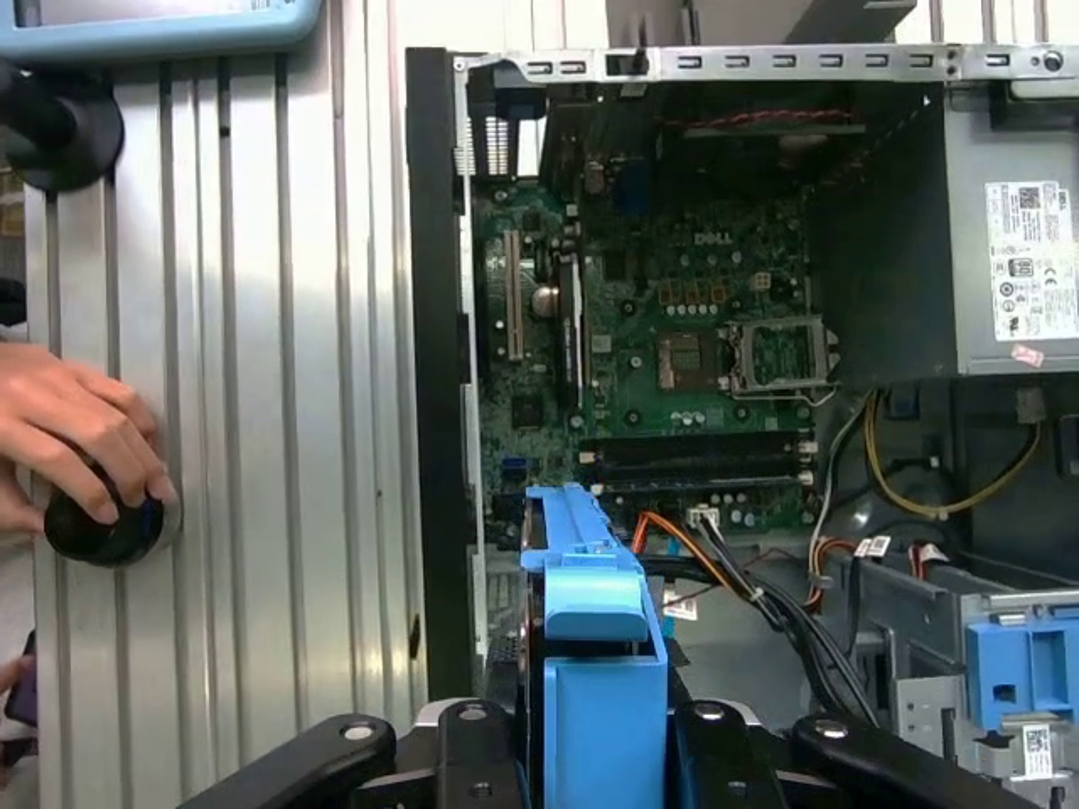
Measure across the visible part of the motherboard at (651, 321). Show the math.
True span ≈ 20.0 cm
Edge pixels: (648, 215), (658, 510)
Apparent span = √((658 − 648)² + (510 − 215)²) = 295 px
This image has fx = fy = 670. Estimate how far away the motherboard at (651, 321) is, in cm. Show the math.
Distance = focal length × true span / apparent span = 670 × 20.0 / 295 = 45.4 cm
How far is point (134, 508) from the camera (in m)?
0.414
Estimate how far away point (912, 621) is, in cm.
35.1
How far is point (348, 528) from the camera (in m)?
0.464
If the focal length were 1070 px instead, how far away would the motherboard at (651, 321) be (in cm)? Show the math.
Distance = focal length × true span / apparent span = 1070 × 20.0 / 295 = 72.5 cm
